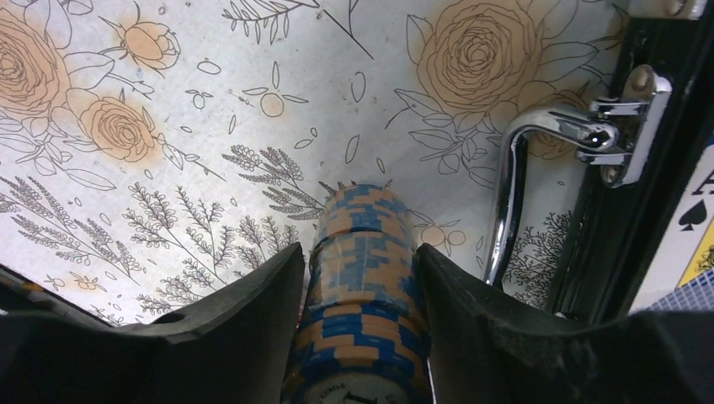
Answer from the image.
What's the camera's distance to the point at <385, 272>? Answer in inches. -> 4.3 inches, roughly.
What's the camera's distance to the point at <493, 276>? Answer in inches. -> 6.4 inches, roughly.
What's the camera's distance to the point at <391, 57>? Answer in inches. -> 5.0 inches, roughly.
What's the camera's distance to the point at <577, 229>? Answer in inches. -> 5.7 inches, roughly.
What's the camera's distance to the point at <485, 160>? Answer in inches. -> 5.8 inches, roughly.
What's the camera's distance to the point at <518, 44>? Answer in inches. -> 4.9 inches, roughly.
